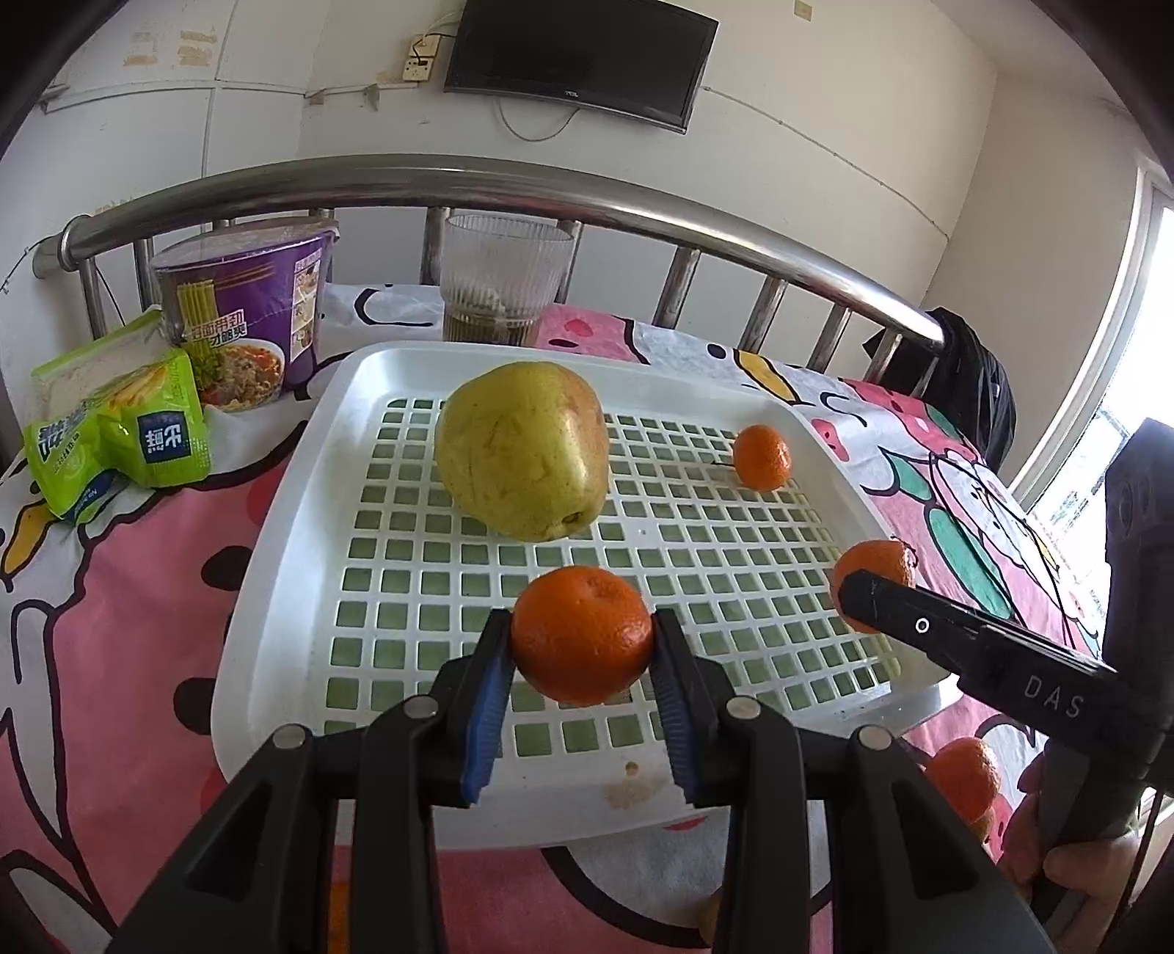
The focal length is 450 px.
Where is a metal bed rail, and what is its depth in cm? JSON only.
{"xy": [514, 184], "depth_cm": 36.9}
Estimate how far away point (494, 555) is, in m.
0.182
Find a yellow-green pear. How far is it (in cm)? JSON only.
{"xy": [523, 452], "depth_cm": 15.2}
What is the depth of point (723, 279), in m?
1.426
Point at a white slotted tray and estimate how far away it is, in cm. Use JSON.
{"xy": [288, 529], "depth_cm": 13.5}
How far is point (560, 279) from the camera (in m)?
0.278
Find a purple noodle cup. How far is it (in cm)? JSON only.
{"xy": [243, 323], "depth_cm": 18.3}
